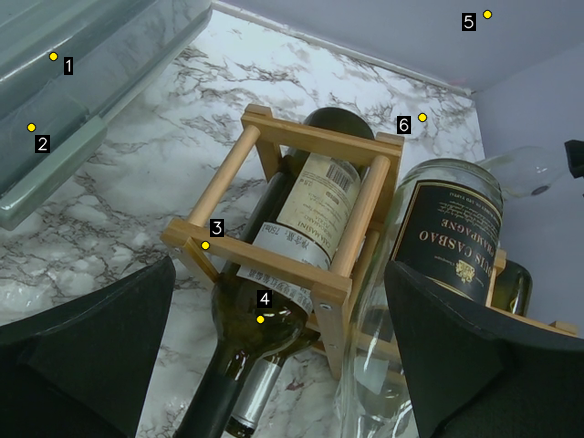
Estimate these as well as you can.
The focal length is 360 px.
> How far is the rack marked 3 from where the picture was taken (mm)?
The z-distance from the camera to the rack marked 3 is 232 mm.
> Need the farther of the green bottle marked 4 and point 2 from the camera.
Between the green bottle marked 4 and point 2, the one lying at greater depth is the green bottle marked 4.
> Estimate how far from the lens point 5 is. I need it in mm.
The camera is separated from point 5 by 582 mm.
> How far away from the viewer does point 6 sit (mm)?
The distance from the camera to point 6 is 703 mm.
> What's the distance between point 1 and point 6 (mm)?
The 3D distance between point 1 and point 6 comes to 661 mm.
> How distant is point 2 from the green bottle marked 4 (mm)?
Measured point to point, the green bottle marked 4 and point 2 are 173 mm apart.
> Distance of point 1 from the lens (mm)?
Point 1 has a depth from the camera of 168 mm.
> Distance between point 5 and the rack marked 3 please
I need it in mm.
The distance of point 5 from the rack marked 3 is about 626 mm.
